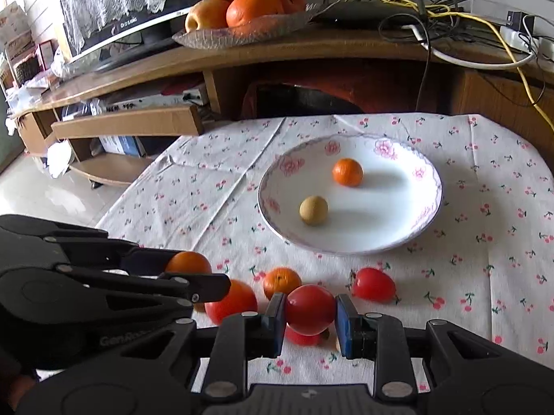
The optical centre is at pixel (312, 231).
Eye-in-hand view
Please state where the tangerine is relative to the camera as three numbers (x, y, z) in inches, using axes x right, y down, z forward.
(-0.8, 1.6, 9.3)
